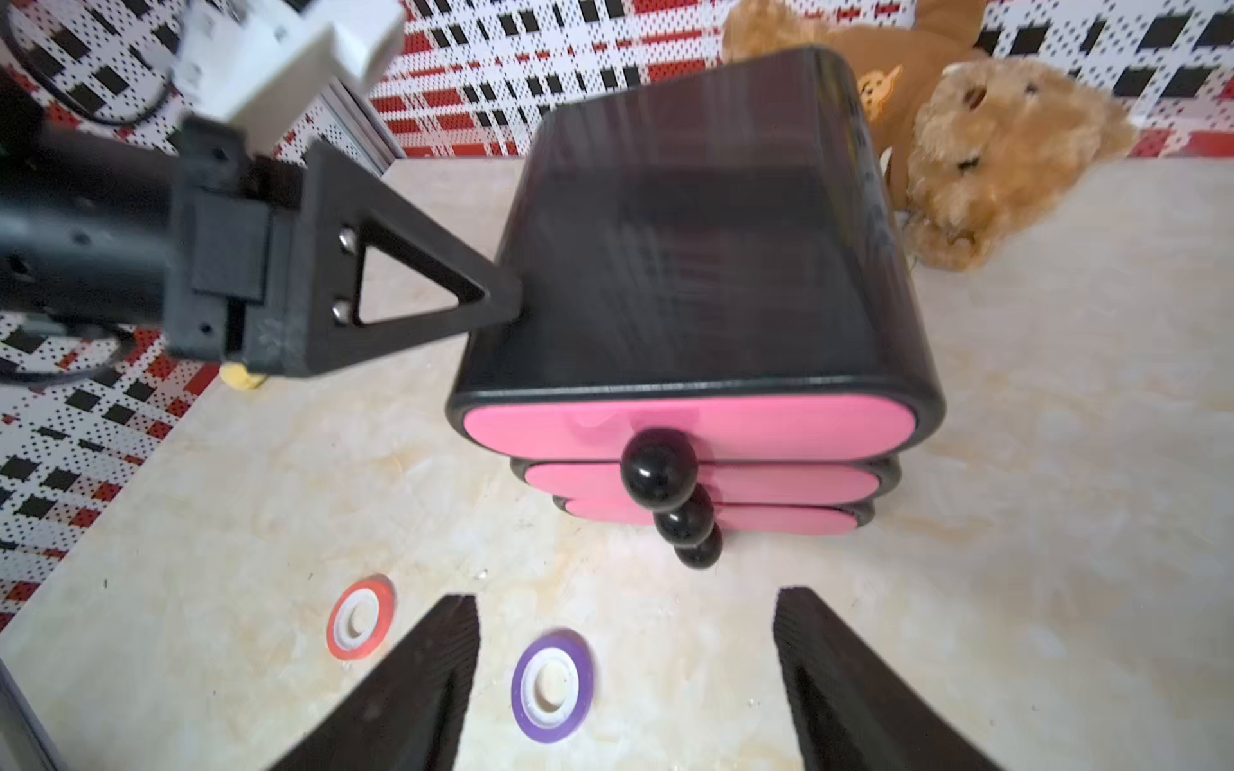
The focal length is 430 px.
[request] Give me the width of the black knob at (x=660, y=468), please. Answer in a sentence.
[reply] The span of the black knob at (x=660, y=468) from edge to edge is 28 millimeters.
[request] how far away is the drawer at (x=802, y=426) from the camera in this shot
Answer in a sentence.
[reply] From the lens, the drawer at (x=802, y=426) is about 154 millimeters away.
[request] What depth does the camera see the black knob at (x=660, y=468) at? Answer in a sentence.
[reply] From the look of it, the black knob at (x=660, y=468) is 158 millimeters from the camera.
